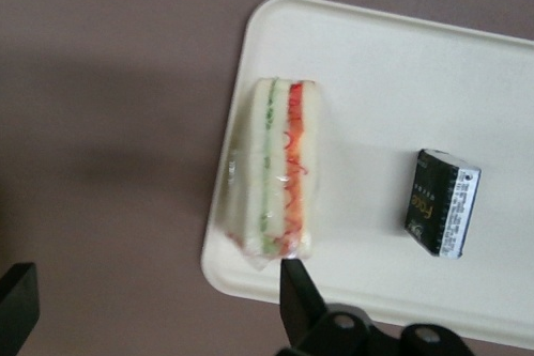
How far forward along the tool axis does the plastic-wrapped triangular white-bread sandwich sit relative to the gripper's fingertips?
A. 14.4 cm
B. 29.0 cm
A
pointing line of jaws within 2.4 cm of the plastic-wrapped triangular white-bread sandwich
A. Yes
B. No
B
